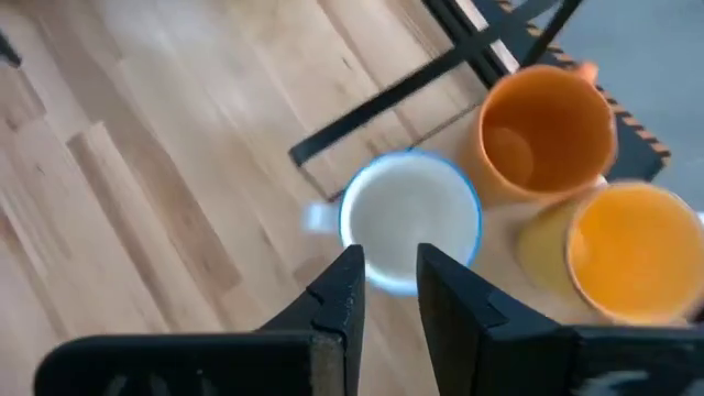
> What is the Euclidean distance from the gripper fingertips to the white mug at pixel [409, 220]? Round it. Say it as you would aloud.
thirteen centimetres
